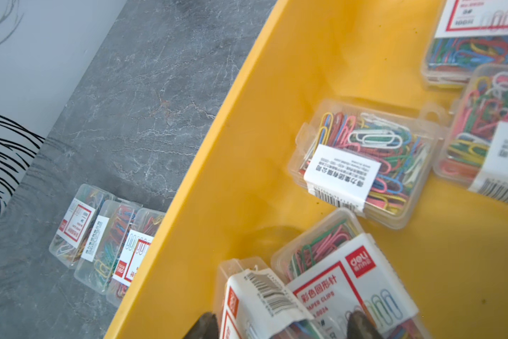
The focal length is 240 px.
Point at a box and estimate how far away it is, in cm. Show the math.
Position in the image: (365, 163)
Opposite edges: (306, 124), (429, 172)
Size in pixels = √((429 − 306)² + (172 − 124)²) = 132 px
True size ≈ 7.0 cm
Distance = focal length × true size ÷ size in pixels = 240 × 7.0 ÷ 132 = 12.7 cm
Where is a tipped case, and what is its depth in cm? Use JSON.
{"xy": [266, 329], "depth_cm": 9.2}
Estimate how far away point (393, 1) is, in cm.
16.0
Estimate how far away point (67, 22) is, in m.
0.428
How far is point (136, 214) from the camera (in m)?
0.196
